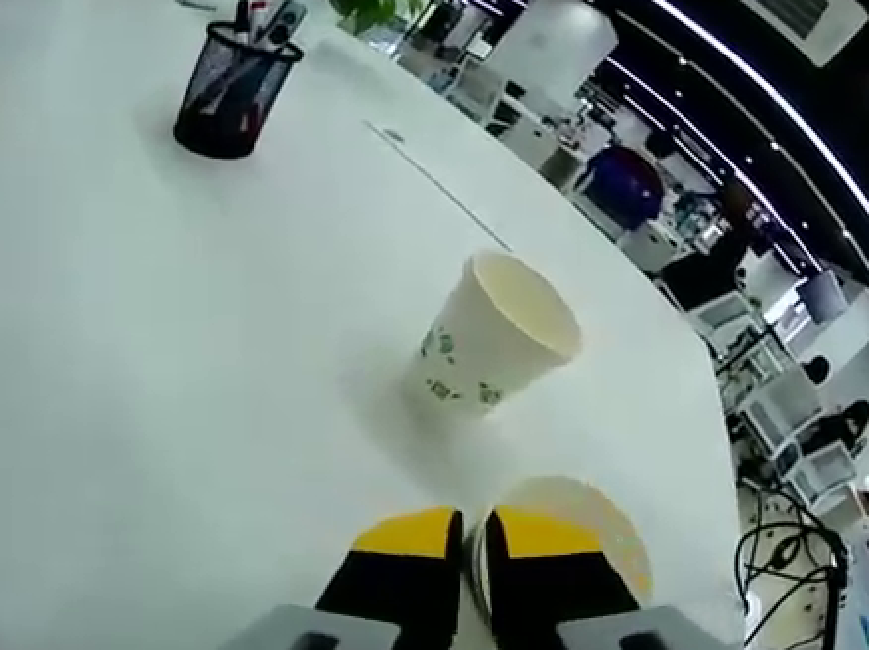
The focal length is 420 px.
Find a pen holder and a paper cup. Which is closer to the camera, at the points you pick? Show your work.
Pen holder: at (237, 82), depth: about 24.3 cm
Paper cup: at (504, 329), depth: about 18.8 cm
Compare the depths: 18.8 < 24.3
Answer: paper cup
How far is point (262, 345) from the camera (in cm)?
20.1
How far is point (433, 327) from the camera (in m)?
0.223
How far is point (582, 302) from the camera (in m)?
0.543
